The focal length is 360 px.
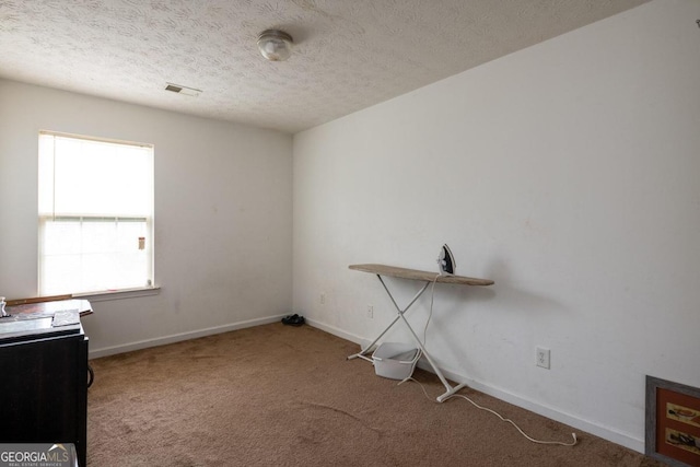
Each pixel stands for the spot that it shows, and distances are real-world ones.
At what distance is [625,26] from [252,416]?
10.2 feet

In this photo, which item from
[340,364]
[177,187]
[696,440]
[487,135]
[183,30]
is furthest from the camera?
[177,187]

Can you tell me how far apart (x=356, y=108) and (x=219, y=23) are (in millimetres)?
1700

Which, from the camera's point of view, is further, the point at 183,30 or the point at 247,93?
the point at 247,93

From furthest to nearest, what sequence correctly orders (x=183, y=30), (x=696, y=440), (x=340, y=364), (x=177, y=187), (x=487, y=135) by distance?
1. (x=177, y=187)
2. (x=340, y=364)
3. (x=487, y=135)
4. (x=183, y=30)
5. (x=696, y=440)

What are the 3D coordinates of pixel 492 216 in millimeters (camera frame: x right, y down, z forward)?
(1012, -124, 2518)

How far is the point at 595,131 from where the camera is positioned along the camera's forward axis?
6.68ft

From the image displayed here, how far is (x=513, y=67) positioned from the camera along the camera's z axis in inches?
94.2

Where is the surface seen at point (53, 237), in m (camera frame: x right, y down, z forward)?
(-2.55, 0.04, 3.05)

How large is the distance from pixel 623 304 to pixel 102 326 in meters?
3.98

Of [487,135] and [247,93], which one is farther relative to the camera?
[247,93]

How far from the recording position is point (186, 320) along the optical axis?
12.2ft

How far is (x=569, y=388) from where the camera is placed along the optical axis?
7.04 ft

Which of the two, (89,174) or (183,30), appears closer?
(183,30)

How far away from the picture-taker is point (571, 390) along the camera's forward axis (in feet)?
7.00

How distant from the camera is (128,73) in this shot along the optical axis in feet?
8.80

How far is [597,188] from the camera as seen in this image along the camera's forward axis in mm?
2031

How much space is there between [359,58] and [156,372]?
2.90 meters

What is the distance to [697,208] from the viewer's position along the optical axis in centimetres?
172

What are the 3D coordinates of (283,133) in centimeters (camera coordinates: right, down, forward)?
(-82, -124, 441)

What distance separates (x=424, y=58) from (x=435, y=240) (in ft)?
4.40

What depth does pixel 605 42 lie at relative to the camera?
200 cm

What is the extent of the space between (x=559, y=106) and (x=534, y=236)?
816mm
